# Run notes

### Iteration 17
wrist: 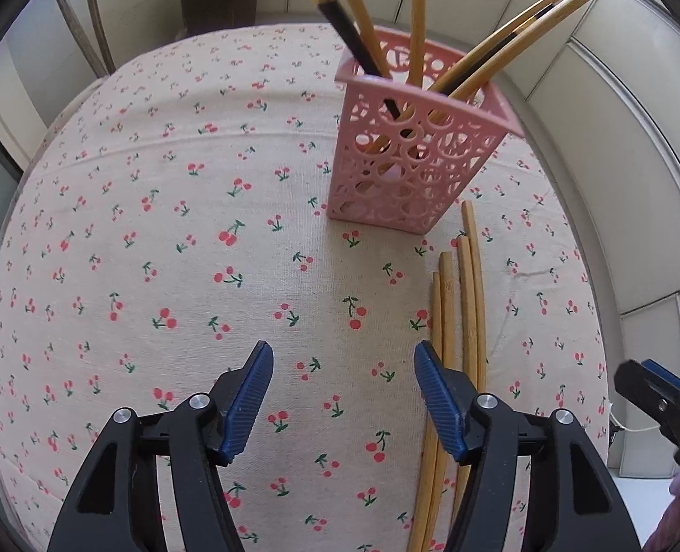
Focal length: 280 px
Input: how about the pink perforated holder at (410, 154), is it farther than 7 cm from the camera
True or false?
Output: True.

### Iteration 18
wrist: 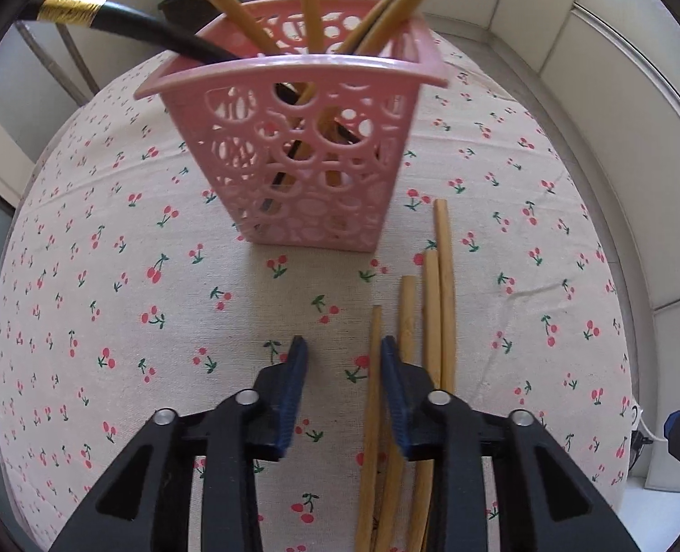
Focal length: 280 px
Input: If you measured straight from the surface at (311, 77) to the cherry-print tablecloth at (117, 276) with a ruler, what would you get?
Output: Roughly 16.2 cm.
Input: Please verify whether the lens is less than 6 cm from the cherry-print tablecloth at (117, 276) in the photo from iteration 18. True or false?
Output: False.
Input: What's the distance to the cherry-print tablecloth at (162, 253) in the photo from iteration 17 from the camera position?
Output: Roughly 15.3 cm.
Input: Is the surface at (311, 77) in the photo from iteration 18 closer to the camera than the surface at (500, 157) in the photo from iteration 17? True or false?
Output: True.
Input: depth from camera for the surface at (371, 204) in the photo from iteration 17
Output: Roughly 15.7 cm.
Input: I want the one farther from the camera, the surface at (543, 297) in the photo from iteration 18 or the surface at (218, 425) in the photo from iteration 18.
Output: The surface at (543, 297) in the photo from iteration 18.
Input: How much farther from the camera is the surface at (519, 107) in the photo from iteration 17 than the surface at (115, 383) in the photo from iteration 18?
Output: 61.3 cm.
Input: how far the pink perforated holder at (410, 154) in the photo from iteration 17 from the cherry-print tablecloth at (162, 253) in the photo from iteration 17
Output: Roughly 15.4 cm.
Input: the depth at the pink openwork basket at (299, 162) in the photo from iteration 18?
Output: Roughly 8.5 cm.
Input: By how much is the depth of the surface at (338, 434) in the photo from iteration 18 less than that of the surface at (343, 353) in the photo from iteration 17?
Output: 3.9 cm.
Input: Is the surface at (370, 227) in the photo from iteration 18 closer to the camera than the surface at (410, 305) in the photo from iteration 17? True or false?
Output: True.
